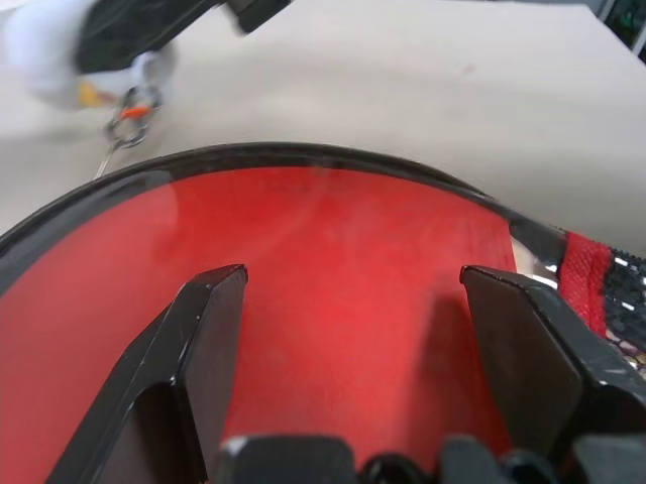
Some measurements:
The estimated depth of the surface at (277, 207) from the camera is 14.6cm.
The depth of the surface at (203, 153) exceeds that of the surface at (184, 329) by 10.0cm.
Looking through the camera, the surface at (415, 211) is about 14.2cm away.
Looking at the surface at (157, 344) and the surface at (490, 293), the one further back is the surface at (490, 293).
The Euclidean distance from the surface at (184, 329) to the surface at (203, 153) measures 11.6cm.
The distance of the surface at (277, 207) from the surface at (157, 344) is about 8.7cm.
